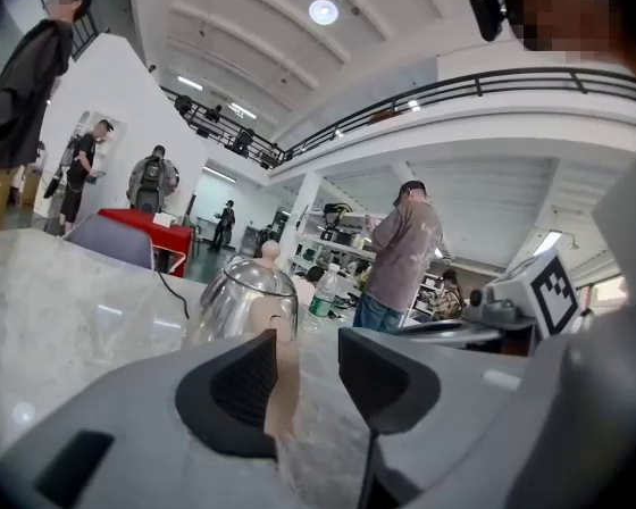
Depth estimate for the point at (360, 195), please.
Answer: Somewhere near 3.994 m.
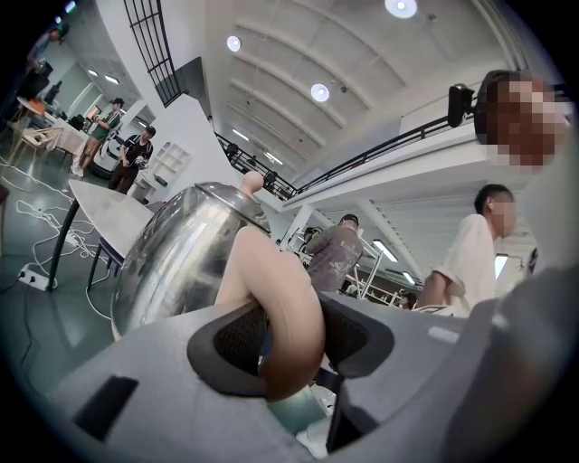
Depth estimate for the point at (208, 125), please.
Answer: Somewhere near 3.157 m.
